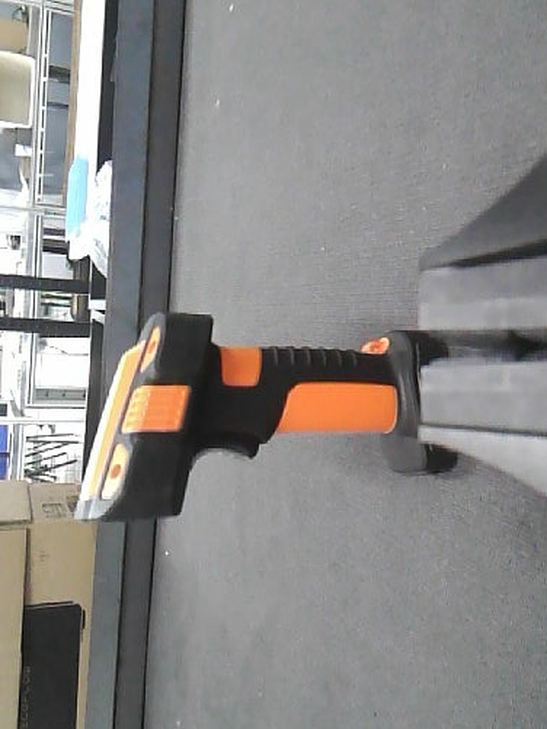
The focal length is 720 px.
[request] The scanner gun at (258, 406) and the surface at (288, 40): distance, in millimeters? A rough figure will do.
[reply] ~394 millimeters
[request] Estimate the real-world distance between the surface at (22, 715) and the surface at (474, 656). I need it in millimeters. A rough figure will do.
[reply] ~819 millimeters
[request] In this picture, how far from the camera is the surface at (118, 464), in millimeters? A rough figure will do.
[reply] ~307 millimeters
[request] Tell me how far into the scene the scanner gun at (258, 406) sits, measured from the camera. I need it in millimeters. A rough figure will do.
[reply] ~346 millimeters
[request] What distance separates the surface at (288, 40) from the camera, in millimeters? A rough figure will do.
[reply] ~607 millimeters
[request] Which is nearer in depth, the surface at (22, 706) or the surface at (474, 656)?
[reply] the surface at (474, 656)
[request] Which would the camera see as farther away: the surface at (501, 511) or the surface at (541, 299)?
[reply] the surface at (501, 511)
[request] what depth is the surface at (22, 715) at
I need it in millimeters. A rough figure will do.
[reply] ~978 millimeters
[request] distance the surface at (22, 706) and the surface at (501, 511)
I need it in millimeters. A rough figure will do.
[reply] ~861 millimeters
